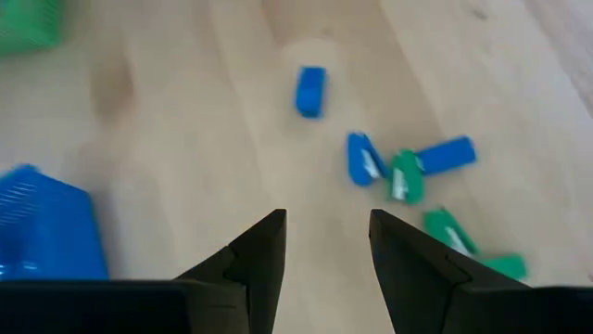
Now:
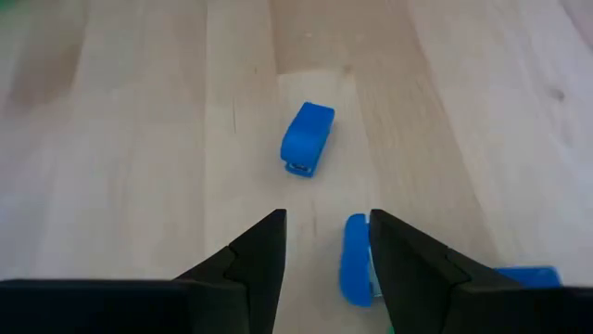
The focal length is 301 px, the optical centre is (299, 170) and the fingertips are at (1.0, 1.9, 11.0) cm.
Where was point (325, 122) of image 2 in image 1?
[321, 79]
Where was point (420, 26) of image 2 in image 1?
out of view
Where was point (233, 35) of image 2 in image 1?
[236, 24]
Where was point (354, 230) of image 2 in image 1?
[353, 145]
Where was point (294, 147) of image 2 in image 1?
[303, 101]
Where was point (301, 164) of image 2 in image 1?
[311, 112]
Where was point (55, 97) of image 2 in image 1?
[126, 102]
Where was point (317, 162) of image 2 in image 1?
[320, 108]
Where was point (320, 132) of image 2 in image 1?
[318, 86]
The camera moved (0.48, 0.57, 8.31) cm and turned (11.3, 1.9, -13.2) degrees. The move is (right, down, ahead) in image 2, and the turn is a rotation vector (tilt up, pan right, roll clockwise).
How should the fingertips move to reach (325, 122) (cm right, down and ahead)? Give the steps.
In image 1: (321, 79)
Lens distortion: small
With the camera's turn undone = (321, 79) rotated by (-11.3, -1.9, 13.2) degrees = (323, 146)
Parallax in y = 146 - 122 = 24 px
Pixels from centre = 146 - 170 = -24 px
Depth = (focal length · move down - pixels from centre · move ahead) / parallax = (301 · 0.57 - (-24) · 8.31) / 24 = (171.57 - (-199.44)) / 24 = 371.01 / 24 = 15.5 cm
Right of the camera = (x - centre x) · depth / focal length = (325 - 299) · 15.5 / 301 = 1.3 cm
Down from the camera = (y - centre y) · depth / focal length = (122 - 170) · 15.5 / 301 = -2.5 cm
From the fingertips = (right, down, depth) - fingertips = (1.3, -2.5, 15.5) - (1.0, 1.9, 11.0) = (0.3, -4.4, 4.5) cm
If I closed now, would that point be between the fingertips? no
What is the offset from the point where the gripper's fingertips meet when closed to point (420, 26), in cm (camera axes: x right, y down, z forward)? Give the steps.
In image 1: out of view, so can't triangulate
Estimated depth ≈ 19.7 cm
Right of the camera = (x - centre x) · depth / focal length = (420 - 299) · 19.7 / 301 = 7.9 cm
Down from the camera = (y - centre y) · depth / focal length = (26 - 170) · 19.7 / 301 = -9.4 cm
From the fingertips = (right, down, depth) - fingertips = (7.9, -9.4, 19.7) - (1.0, 1.9, 11.0) = (6.9, -11.3, 8.7) cm
If I closed now, would that point be between the fingertips? no
